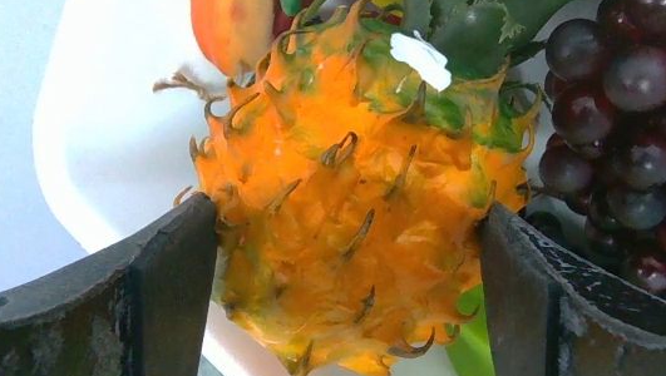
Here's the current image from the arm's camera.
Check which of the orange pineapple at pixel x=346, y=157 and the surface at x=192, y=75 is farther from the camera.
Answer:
the surface at x=192, y=75
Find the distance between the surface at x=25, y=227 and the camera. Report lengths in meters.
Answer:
0.388 meters
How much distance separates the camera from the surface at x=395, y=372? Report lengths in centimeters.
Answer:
22.1 centimeters
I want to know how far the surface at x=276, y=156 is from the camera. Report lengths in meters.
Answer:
0.134 meters
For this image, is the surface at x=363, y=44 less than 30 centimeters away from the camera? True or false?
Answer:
true
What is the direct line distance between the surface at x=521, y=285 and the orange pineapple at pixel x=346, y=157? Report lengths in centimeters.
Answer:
4.8 centimeters
